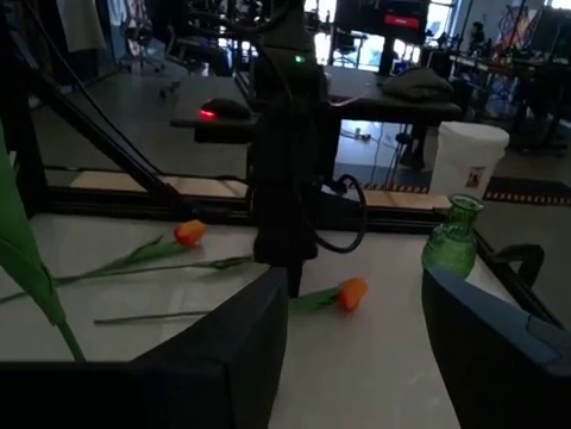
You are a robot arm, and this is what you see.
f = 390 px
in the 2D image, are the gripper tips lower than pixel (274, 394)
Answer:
no
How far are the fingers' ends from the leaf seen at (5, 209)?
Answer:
0.183m
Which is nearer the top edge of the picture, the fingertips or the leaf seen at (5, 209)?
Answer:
the leaf seen at (5, 209)
